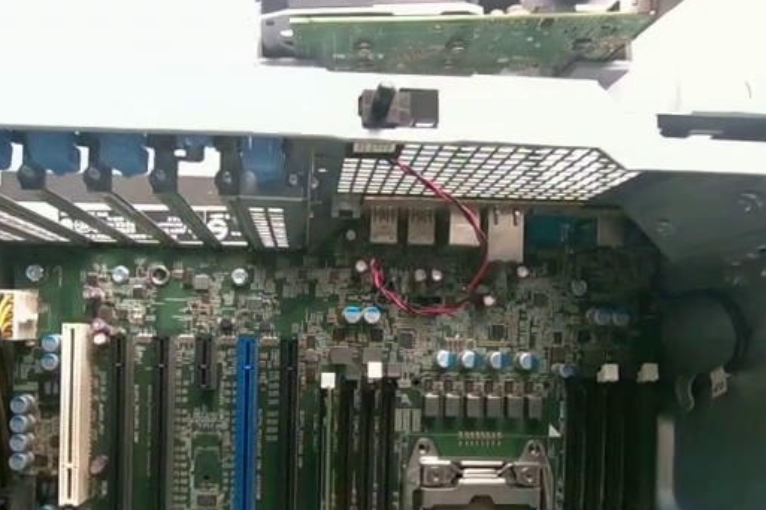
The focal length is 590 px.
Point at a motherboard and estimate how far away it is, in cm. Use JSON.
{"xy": [233, 412], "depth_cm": 29.2}
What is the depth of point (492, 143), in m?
0.146
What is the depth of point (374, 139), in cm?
14.5
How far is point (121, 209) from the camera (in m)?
0.208
